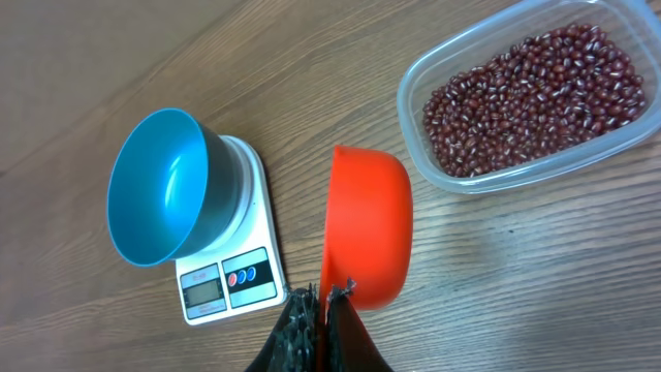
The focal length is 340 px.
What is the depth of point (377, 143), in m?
0.346
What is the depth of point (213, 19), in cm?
51.8
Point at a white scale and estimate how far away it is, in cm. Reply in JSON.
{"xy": [230, 277], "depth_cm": 38.0}
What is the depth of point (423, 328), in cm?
29.0
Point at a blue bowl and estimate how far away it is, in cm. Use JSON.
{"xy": [172, 187], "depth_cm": 42.4}
